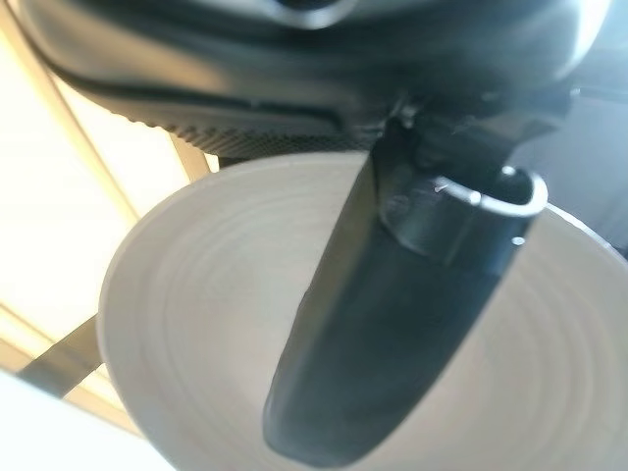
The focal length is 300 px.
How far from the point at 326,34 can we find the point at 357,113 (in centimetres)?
1.3

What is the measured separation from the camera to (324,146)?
0.204 ft

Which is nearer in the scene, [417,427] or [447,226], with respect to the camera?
[447,226]

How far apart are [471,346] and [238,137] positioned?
0.294 feet

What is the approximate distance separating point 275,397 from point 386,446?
0.074 meters

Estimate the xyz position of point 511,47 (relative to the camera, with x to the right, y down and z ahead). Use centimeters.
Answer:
(3.0, -3.3, 4.9)

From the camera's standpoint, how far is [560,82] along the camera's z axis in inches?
2.77

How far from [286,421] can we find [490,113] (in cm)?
7.0

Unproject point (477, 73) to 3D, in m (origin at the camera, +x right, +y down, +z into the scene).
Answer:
(0.025, -0.029, 0.050)

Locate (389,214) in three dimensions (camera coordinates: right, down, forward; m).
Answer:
(0.008, -0.005, 0.041)

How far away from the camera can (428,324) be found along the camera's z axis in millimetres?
47

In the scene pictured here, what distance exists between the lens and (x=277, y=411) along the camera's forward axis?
6.0cm

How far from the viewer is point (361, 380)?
0.173 ft

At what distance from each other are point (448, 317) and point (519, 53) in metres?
0.045

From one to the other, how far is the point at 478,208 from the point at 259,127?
0.140ft

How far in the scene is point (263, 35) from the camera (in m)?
0.045

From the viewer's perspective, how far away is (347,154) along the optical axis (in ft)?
0.196

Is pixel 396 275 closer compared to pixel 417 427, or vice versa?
pixel 396 275

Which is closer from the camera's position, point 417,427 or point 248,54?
point 248,54

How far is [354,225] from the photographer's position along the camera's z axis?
0.045m

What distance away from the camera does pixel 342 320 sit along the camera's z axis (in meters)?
0.047
